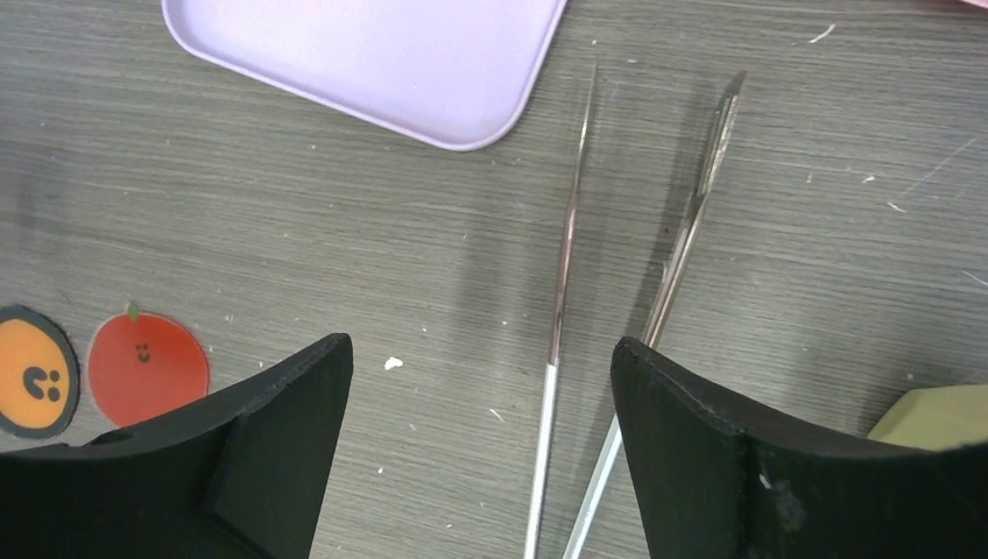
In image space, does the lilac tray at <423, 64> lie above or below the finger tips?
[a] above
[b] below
[a]
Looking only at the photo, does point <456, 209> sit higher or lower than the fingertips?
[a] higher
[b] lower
[a]
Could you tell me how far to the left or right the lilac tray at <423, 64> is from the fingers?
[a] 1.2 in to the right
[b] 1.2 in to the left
[b]
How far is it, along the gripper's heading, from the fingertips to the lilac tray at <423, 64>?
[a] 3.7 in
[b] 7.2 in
[b]
